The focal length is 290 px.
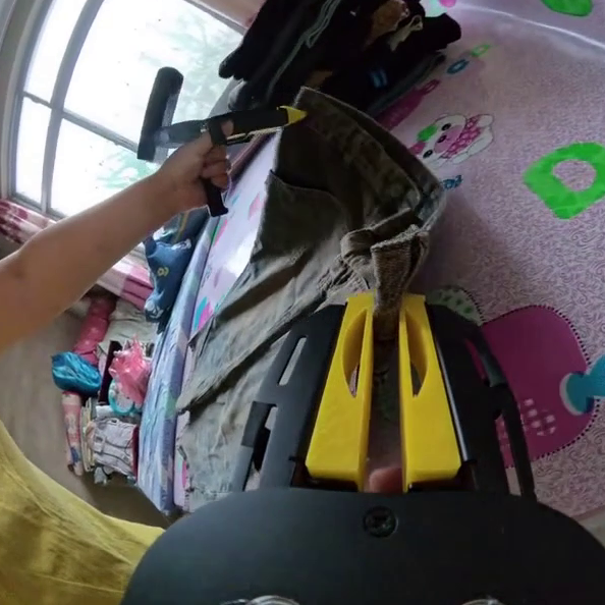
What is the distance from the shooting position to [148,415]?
133.9 centimetres

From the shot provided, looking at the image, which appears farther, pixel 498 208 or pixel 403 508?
pixel 498 208

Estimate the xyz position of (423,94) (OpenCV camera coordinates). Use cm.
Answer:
(18.1, -35.3, 37.5)

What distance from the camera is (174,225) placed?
1.523m

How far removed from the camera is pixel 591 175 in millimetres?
135

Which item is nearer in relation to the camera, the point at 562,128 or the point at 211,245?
the point at 562,128

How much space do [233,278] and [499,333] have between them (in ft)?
2.363

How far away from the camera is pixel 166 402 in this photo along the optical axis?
961 millimetres

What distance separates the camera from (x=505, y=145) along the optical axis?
218 millimetres

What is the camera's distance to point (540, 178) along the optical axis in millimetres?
176

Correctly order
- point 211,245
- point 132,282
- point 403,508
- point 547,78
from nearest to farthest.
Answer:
point 403,508, point 547,78, point 211,245, point 132,282

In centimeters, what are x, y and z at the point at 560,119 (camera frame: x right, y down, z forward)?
(24.0, -18.7, 16.7)

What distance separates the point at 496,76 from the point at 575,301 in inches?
13.46

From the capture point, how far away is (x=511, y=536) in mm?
32

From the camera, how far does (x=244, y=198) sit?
1.097 metres

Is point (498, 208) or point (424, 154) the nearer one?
point (498, 208)

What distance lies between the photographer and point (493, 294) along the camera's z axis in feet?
0.613

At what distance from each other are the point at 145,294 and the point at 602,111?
291.0 centimetres

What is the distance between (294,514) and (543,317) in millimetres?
196

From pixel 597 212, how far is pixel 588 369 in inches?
4.73

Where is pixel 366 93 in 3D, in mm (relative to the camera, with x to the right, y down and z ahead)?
(96, -388, 440)

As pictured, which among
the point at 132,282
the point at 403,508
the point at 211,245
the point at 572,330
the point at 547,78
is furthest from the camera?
the point at 132,282

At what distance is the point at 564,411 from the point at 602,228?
0.444 ft
